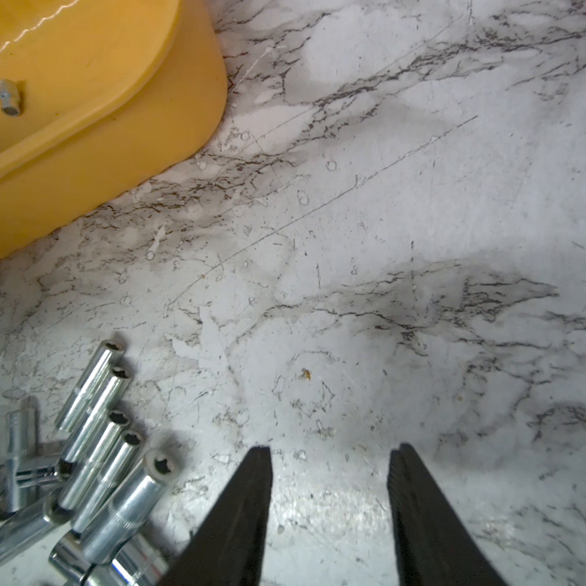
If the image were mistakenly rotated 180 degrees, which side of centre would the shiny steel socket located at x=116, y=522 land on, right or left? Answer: Right.
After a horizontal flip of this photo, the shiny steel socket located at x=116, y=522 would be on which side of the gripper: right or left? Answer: Right.
